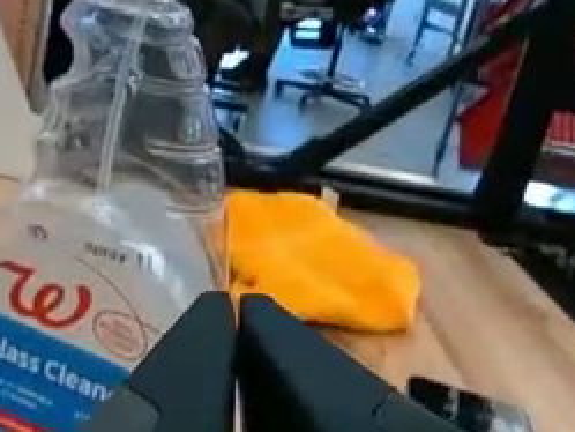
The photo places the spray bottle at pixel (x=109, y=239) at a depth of 243 mm.
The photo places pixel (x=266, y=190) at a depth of 787 mm.
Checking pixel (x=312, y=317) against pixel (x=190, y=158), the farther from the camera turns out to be pixel (x=312, y=317).
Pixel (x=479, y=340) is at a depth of 570 mm.
